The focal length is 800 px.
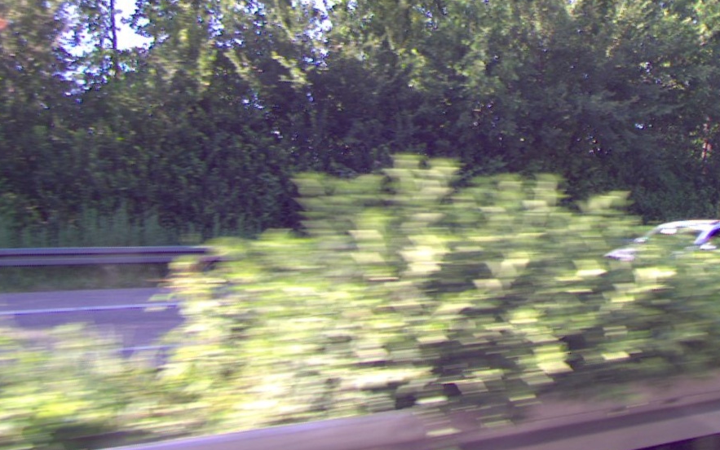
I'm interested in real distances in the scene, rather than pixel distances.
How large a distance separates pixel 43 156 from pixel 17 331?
8.18 meters

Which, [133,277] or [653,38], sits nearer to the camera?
[133,277]

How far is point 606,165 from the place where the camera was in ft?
84.2

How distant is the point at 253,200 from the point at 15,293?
691cm

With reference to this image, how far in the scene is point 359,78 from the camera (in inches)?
815

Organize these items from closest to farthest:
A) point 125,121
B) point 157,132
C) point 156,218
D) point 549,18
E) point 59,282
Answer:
point 59,282, point 156,218, point 157,132, point 125,121, point 549,18

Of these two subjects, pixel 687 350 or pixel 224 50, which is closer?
pixel 687 350

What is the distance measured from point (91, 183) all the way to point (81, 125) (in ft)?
4.19

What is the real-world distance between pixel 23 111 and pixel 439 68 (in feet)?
35.8

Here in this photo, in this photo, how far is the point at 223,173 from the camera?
1925cm

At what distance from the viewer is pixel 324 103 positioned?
21.5 meters

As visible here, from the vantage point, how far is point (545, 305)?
2964 mm

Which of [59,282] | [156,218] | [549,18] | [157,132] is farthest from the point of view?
[549,18]

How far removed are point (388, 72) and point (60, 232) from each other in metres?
9.89

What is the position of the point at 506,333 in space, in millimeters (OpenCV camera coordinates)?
(519, 365, 2812)

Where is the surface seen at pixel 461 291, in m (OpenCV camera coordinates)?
(0.37, 0.23, 2.87)

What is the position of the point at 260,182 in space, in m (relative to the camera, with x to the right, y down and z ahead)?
(-2.40, -1.00, 19.65)

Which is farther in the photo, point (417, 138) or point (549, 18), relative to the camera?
point (549, 18)

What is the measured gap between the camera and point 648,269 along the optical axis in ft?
9.53

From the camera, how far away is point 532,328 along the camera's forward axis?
9.02 feet

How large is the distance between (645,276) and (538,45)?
22.7 m

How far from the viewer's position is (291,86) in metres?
20.7

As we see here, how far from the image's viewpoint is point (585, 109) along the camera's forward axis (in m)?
24.3
